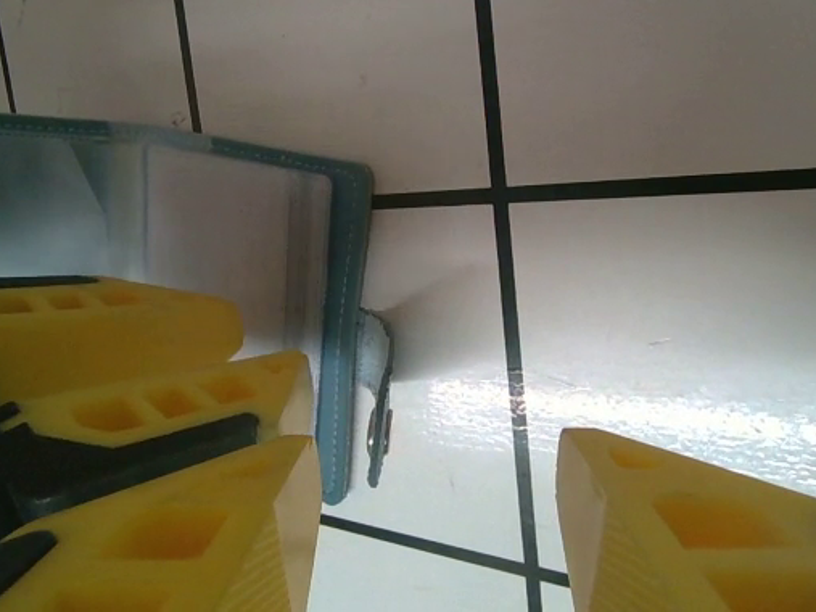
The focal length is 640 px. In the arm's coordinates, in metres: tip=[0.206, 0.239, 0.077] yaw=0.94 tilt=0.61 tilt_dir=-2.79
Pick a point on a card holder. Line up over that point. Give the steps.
Card holder: pixel (230, 218)
Going straight down, the gripper lands at: (576, 340)
Gap right in the image ~ -0.102 m
Gap up in the image ~ 0.026 m
Image right, in the arm's axes = (cos(yaw), sin(yaw)) = (cos(0.94), sin(0.94)) = (0.590, 0.808)
Image up, in the arm's axes = (-sin(yaw), cos(yaw)) = (-0.808, 0.590)
Move = gap right * image right + gap up * image up = -0.102 * (0.590, 0.808) + 0.026 * (-0.808, 0.590) = (-0.081, -0.067) m
Target = tip + move = (0.206, 0.239) + (-0.081, -0.067) = (0.125, 0.172) m
Length of the move = sqrt((-0.081)**2 + (-0.067)**2) = 0.105 m
Lined up before the move (within 0.02 m)? 0.105 >= 0.02, so no
